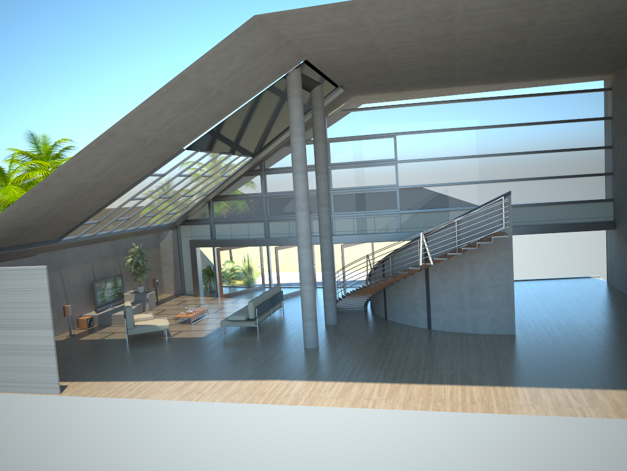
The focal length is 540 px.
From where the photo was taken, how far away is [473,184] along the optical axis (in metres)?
18.9

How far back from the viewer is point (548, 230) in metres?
18.5

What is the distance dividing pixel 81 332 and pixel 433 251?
11.1 m

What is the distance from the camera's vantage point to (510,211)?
44.2 ft

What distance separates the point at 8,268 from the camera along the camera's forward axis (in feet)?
37.9

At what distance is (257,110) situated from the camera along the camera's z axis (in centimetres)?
1443

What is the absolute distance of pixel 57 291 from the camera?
55.3 feet

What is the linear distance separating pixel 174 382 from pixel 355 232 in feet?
31.5

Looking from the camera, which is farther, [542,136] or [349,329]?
[542,136]

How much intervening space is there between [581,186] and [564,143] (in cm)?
159

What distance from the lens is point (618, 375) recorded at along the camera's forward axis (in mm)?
10598

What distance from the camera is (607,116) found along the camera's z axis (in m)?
18.3

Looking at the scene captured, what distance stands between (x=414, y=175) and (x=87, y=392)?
40.8 feet

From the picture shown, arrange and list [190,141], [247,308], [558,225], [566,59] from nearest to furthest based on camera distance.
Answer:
[190,141] < [566,59] < [247,308] < [558,225]

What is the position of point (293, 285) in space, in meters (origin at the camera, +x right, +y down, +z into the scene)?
(-0.76, 1.91, 20.76)

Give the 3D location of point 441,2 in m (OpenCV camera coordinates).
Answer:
(2.25, -4.10, 9.56)

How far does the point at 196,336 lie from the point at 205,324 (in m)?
1.43

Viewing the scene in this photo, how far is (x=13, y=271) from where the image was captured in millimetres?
11520

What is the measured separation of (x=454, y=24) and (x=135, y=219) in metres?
11.7

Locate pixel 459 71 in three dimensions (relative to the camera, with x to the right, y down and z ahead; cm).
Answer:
(425, -476, 1579)

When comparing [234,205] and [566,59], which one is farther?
[234,205]

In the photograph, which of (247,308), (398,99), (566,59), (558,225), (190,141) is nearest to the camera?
(190,141)

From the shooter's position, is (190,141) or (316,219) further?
(316,219)
